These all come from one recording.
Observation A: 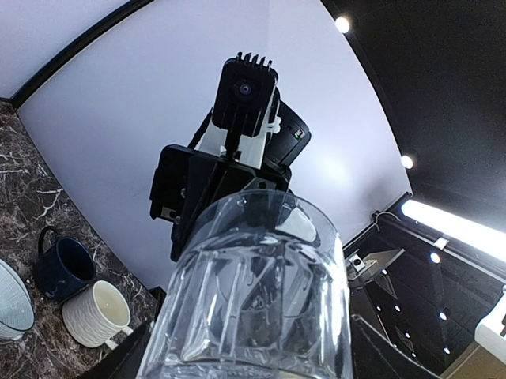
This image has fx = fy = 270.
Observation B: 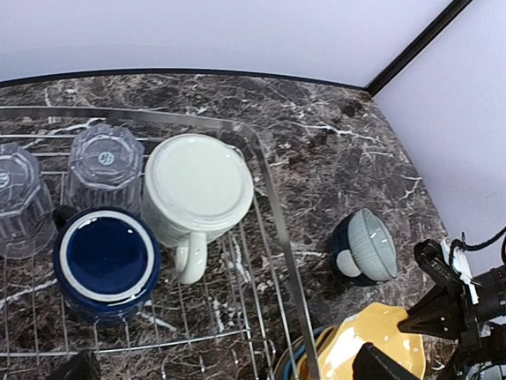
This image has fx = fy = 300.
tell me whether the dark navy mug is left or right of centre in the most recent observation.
left
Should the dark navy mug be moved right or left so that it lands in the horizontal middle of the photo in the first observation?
right
